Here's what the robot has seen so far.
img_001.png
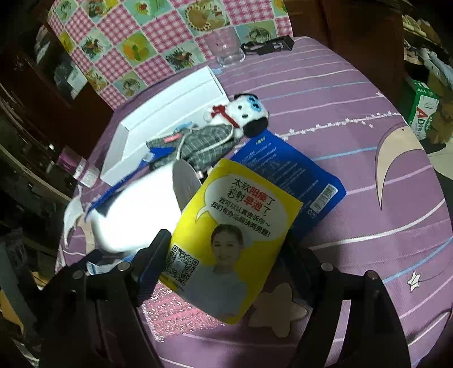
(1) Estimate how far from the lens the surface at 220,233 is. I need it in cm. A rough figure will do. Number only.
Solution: 10
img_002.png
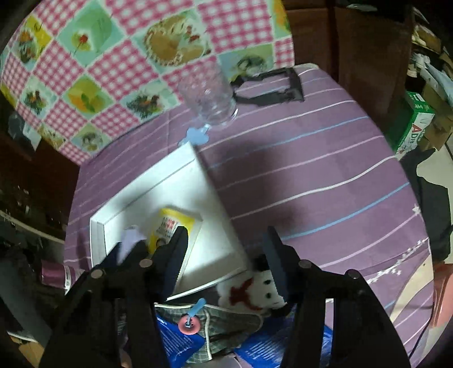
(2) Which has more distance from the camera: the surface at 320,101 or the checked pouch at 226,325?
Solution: surface at 320,101
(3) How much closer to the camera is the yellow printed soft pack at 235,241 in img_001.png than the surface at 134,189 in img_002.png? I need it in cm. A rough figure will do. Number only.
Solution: 18
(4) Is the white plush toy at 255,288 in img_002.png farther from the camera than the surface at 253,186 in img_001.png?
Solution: Yes.
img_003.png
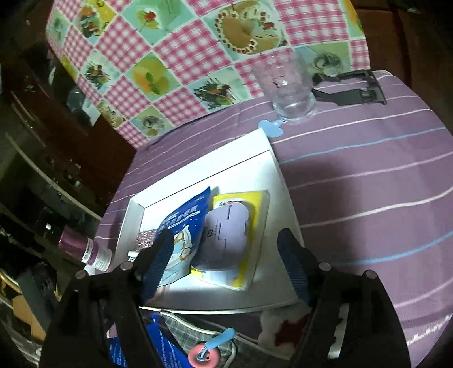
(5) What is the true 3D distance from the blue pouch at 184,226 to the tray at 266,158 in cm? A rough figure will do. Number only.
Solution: 13
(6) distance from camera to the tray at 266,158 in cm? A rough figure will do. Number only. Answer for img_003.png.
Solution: 22
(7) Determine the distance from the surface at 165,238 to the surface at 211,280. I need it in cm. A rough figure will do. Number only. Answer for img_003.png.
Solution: 7
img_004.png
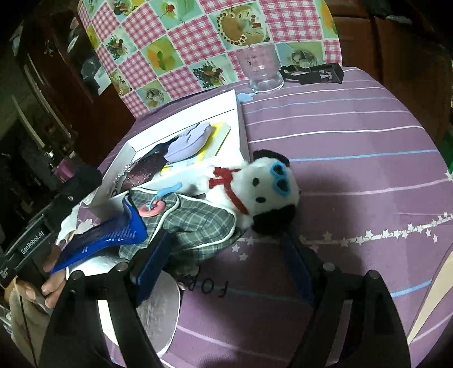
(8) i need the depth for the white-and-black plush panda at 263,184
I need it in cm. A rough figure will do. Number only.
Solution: 12
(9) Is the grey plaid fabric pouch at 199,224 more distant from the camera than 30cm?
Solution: No.
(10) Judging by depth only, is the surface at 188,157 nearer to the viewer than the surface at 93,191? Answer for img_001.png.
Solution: Yes.
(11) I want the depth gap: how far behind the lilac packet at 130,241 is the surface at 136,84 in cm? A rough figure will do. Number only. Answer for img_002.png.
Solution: 13
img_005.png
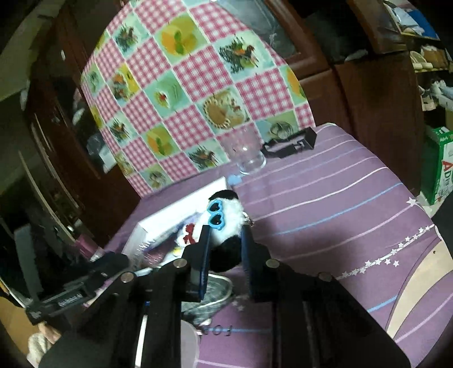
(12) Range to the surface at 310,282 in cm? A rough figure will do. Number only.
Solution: 6
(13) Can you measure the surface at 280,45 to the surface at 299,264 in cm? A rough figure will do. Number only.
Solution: 51
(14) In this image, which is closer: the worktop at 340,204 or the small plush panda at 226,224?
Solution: small plush panda
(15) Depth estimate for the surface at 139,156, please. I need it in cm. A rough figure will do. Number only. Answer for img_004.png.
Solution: 34
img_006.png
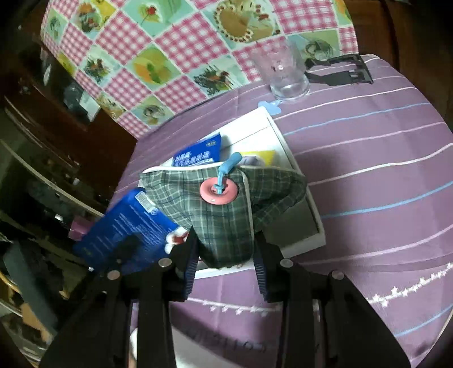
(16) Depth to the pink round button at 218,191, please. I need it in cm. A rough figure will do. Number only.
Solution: 11
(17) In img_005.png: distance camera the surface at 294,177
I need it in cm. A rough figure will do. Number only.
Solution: 30
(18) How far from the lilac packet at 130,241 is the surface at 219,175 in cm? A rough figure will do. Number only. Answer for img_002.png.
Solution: 15
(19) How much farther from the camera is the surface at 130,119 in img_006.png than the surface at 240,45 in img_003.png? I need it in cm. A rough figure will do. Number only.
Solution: 26
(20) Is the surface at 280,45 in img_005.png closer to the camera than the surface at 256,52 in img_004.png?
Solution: No.
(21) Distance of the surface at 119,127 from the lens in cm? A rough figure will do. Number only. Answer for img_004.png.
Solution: 73
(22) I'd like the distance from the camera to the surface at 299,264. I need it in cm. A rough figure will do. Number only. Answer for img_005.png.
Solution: 16
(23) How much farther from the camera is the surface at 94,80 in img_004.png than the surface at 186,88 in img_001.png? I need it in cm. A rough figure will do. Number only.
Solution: 20
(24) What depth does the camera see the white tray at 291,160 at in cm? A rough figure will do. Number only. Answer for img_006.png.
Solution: 16
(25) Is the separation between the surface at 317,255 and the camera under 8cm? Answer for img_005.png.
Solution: No.
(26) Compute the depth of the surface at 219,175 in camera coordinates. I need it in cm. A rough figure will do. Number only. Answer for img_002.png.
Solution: 26
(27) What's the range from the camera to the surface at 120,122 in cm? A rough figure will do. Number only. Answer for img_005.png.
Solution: 52
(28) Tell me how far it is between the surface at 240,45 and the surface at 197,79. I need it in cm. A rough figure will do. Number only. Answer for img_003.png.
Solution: 12
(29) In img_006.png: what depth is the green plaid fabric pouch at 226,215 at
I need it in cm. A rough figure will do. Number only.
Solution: 11
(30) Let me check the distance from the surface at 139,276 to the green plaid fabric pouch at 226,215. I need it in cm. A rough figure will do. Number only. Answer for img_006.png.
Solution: 6
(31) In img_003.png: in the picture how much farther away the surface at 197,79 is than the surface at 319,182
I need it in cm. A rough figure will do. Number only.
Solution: 16
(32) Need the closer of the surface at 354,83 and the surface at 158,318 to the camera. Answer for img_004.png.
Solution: surface at 158,318
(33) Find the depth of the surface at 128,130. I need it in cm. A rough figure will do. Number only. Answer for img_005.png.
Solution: 54
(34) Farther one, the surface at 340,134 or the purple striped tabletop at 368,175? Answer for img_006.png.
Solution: surface at 340,134
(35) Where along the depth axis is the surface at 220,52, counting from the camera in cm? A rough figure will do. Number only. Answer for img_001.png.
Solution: 33
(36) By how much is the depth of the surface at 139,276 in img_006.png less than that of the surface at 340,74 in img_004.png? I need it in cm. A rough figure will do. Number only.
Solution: 16
